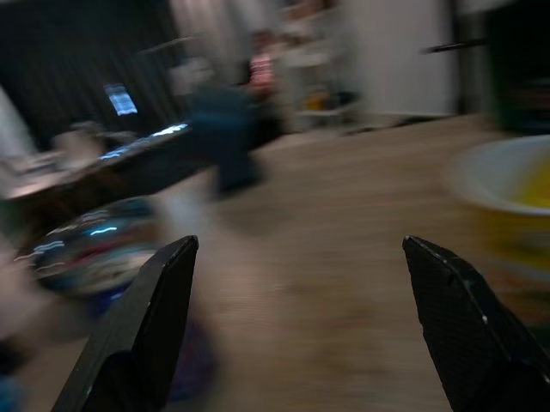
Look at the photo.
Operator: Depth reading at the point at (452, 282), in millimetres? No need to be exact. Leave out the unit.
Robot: 79
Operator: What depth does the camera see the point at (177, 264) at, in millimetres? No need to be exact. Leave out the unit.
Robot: 88
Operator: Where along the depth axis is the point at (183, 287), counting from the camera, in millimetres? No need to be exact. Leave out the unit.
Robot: 92
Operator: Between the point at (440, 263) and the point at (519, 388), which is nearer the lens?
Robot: point at (519, 388)
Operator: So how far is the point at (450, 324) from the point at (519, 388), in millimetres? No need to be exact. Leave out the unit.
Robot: 19
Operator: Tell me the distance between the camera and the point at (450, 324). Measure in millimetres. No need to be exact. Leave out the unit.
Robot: 79
